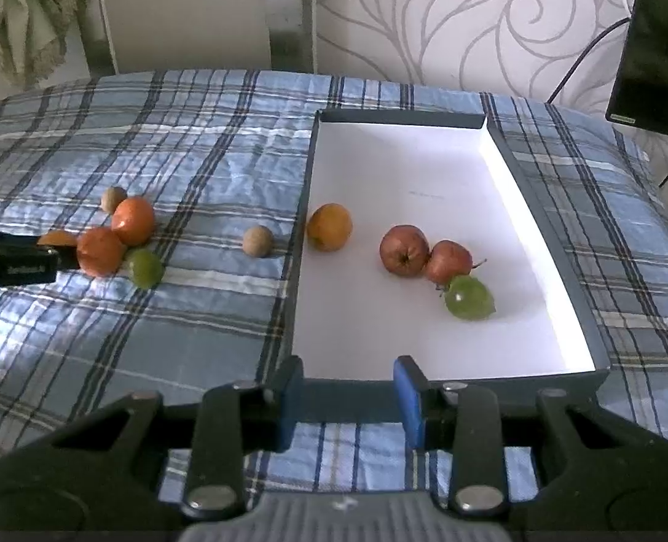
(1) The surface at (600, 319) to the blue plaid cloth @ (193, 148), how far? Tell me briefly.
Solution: About 41.6 centimetres apart.
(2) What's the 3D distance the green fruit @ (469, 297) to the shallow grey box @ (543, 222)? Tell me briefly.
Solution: 9.7 centimetres or so.
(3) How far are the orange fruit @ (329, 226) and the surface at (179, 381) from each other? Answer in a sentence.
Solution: It's about 14.7 centimetres.
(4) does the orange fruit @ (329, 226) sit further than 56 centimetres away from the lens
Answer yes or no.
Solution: No
